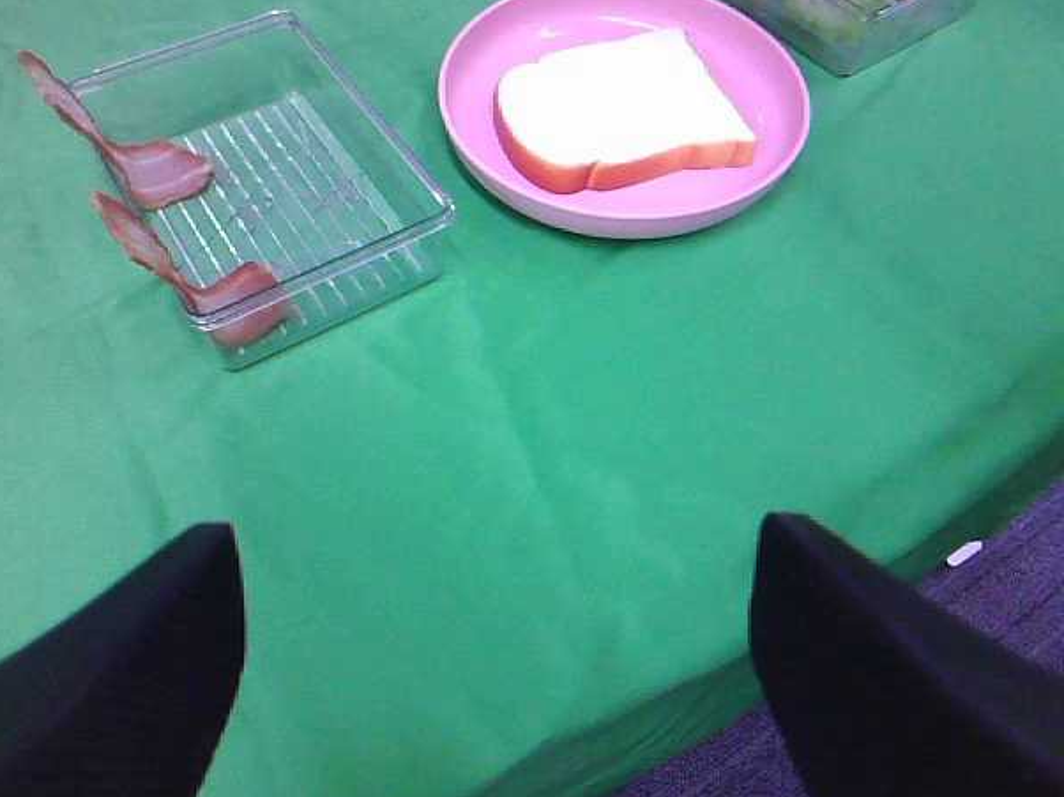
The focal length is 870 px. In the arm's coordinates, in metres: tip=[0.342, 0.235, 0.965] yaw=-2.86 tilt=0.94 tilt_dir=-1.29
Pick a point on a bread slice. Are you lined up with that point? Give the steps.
Bread slice: pixel (630, 110)
Spot straight below the gripper: (476, 794)
Error right in the image: about 0.082 m
Error up in the image: about 0.344 m
Image right, in the arm's axes = (cos(yaw), sin(yaw)) = (cos(-2.86), sin(-2.86)) = (-0.961, -0.278)
Image up, in the arm's axes = (-sin(yaw), cos(yaw)) = (0.278, -0.961)
Move = error right * image right + error up * image up = 0.082 * (-0.961, -0.278) + 0.344 * (0.278, -0.961) = (0.017, -0.353) m
Target = tip + move = (0.342, 0.235) + (0.017, -0.353) = (0.359, -0.118) m
Length of the move = sqrt(0.017^2 + (-0.353)^2) = 0.353 m
Lined up (within 0.02 m)? 0.353 >= 0.02, so no
